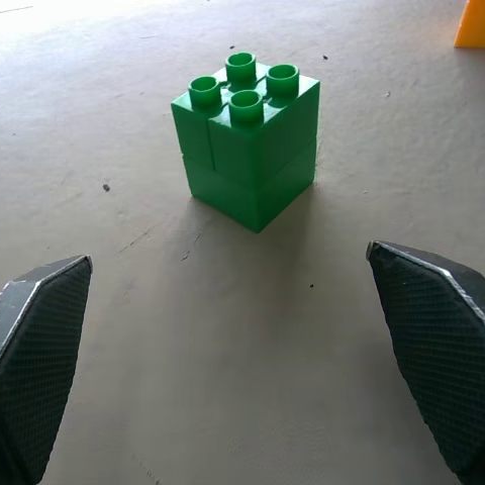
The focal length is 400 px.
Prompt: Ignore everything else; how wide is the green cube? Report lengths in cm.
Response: ~4.7 cm

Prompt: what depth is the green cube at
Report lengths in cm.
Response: ~11.3 cm

